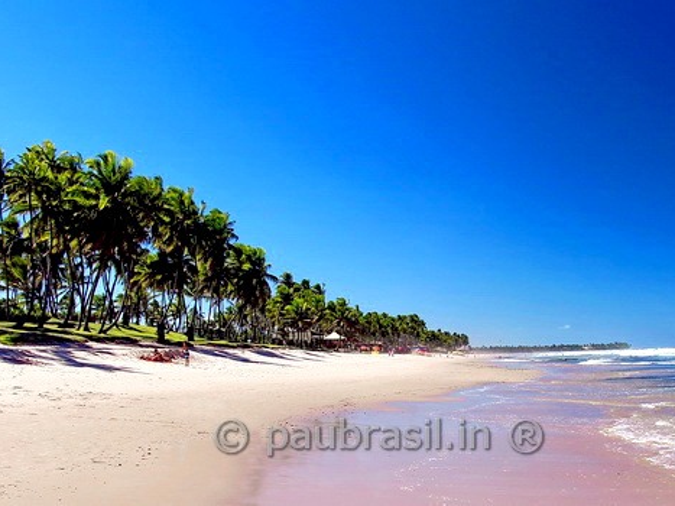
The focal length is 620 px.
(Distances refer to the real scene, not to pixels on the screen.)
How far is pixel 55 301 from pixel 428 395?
66.1 m

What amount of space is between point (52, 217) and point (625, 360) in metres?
65.0

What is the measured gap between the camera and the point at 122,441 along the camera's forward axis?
33.9ft

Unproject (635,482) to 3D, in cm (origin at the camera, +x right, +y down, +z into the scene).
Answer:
(412, 316, 829)

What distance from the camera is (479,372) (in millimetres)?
46212

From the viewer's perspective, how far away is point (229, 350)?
45.6m

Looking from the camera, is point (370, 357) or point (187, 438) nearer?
point (187, 438)

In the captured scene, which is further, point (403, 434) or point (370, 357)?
point (370, 357)

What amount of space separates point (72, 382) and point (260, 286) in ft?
189

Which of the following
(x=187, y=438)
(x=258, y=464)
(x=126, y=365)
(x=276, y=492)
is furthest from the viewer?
(x=126, y=365)

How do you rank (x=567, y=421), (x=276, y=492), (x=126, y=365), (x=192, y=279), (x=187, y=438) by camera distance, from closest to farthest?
(x=276, y=492) → (x=187, y=438) → (x=567, y=421) → (x=126, y=365) → (x=192, y=279)

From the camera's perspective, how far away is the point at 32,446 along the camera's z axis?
935cm

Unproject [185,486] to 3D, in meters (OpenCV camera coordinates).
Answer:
(-1.80, 2.80, 7.60)

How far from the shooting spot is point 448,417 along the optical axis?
16.2 meters

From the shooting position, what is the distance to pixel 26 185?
132 feet

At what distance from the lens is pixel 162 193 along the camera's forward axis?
52.4m

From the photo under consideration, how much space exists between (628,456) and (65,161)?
4660 cm

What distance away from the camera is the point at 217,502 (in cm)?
695

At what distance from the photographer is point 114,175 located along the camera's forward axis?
44.8 meters

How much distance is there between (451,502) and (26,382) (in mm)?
15333

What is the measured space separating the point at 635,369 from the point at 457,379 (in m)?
19.4

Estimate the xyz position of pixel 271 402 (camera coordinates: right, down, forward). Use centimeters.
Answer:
(-195, 449, 1882)

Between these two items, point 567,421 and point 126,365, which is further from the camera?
point 126,365
